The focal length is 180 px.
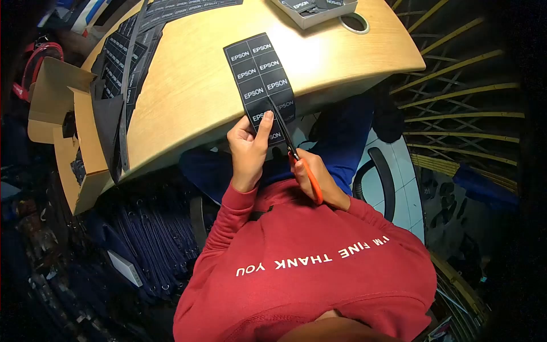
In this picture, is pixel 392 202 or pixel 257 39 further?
pixel 392 202

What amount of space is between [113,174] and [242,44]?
39.5 cm

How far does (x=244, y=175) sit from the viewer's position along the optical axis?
0.28 meters

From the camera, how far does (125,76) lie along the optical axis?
0.28 meters

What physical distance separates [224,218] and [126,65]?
1.486ft

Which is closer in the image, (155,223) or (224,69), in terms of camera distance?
(224,69)

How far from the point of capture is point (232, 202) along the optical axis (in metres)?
0.30

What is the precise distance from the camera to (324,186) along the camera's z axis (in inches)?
11.81

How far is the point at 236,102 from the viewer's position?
269 millimetres

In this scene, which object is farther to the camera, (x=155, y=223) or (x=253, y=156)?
(x=155, y=223)

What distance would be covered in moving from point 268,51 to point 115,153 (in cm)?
39.6

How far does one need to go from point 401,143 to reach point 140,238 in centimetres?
148.7

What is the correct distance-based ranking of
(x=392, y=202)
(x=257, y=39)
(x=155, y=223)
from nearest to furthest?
(x=257, y=39)
(x=392, y=202)
(x=155, y=223)

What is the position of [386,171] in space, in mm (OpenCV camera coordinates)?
(368, -2, 429)

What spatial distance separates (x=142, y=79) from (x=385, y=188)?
2.265ft

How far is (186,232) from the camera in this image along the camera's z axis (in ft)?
2.25

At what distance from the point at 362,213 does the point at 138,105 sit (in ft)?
1.72

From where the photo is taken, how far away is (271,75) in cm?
24.9

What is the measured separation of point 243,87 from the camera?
0.26m

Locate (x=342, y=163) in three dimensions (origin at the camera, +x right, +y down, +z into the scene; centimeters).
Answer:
(24.6, -2.7, 50.5)

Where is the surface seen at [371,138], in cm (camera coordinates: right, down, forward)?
(65.3, -20.6, 90.4)

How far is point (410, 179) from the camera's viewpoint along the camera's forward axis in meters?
0.90

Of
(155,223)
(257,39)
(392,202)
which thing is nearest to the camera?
(257,39)
